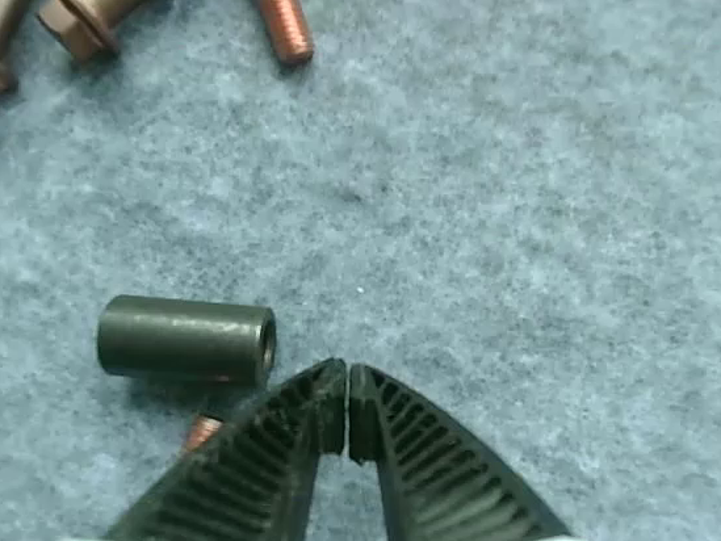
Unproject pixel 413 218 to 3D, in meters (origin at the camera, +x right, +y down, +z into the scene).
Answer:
(0.013, -0.012, 0.142)

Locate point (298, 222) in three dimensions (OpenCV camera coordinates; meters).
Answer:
(-0.015, -0.012, 0.143)

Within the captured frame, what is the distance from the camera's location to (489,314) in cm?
13.7

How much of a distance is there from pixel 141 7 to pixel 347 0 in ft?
0.172

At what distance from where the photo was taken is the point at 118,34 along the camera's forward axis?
153 mm

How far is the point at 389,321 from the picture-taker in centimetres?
13.9

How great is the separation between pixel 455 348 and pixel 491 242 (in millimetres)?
27

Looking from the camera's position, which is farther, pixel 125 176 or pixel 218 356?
pixel 125 176

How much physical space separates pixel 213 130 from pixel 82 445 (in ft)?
0.261

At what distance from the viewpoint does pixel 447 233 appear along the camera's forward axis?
0.461 feet

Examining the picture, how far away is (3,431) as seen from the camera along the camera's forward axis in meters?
0.141

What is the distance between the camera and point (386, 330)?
138 millimetres

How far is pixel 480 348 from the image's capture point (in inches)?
5.37

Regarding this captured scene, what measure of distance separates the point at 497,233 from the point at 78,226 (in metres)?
0.100

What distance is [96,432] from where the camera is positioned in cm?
13.9

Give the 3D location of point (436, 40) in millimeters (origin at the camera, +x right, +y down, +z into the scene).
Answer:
(19, -58, 147)

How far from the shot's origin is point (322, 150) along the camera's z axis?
145mm

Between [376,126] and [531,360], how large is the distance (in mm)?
67

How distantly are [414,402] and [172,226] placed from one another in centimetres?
7.5
